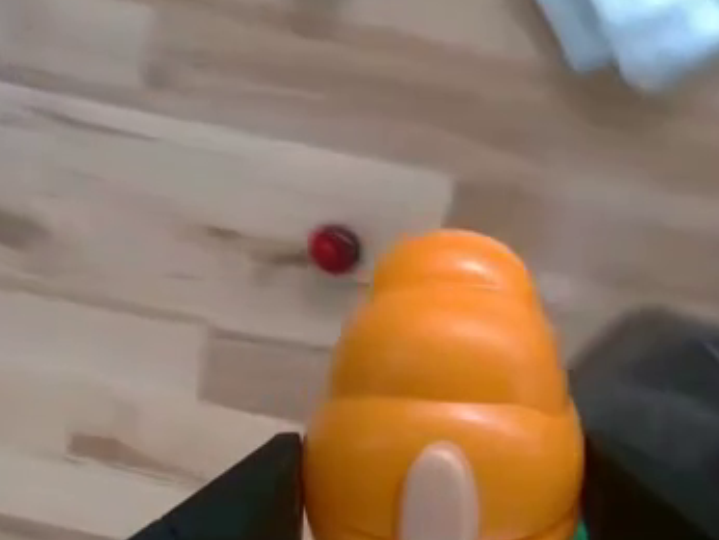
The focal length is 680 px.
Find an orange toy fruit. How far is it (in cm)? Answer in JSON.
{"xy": [445, 430], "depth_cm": 8.8}
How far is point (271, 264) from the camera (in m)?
0.317
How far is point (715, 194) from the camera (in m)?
0.300
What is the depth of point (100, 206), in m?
0.313
